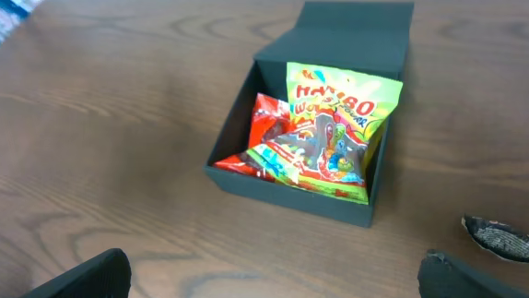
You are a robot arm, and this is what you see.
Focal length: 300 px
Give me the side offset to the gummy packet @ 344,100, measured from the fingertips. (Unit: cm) Right by 8.0 cm.
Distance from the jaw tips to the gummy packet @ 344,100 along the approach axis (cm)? 27.3 cm.
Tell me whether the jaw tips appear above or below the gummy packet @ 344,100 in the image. Below.
